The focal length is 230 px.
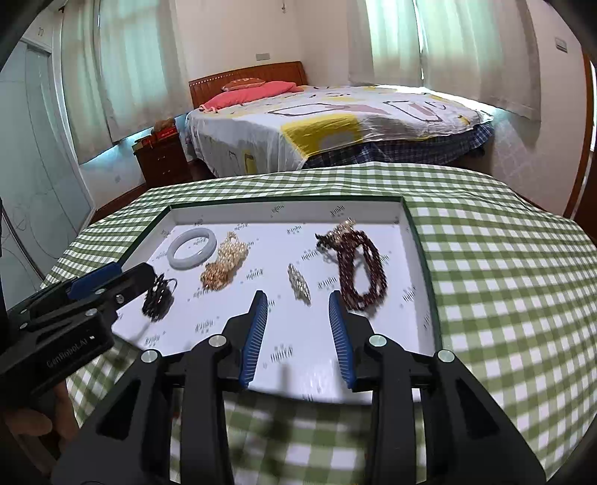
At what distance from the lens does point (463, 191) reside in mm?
334

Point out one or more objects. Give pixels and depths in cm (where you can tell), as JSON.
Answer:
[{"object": "rhinestone brooch", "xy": [299, 286], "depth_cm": 20.3}, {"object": "jade bangle", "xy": [192, 248]}, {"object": "white-lined tray", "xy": [284, 211], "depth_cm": 28.2}, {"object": "green checked tablecloth", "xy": [504, 280]}]

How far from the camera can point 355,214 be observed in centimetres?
26.4

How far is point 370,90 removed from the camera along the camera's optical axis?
54.52 inches

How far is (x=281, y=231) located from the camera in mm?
276

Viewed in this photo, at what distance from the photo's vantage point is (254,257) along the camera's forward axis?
0.247 m

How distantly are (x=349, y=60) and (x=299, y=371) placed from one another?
7.590 feet

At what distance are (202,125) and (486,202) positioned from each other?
1.507 metres

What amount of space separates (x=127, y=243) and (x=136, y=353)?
23.7cm

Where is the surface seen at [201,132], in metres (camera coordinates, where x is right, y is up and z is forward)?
(-0.628, 0.703, 1.285)

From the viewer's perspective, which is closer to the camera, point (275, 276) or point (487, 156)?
point (275, 276)

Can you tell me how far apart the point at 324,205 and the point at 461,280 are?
6.83 inches

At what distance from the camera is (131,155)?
1.805m

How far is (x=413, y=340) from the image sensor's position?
0.488 feet

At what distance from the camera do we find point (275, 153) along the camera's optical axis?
50.6cm

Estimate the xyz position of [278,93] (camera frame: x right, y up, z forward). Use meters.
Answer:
(-0.185, 1.353, 1.794)

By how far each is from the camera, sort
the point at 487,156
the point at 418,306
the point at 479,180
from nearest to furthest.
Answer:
the point at 418,306, the point at 479,180, the point at 487,156
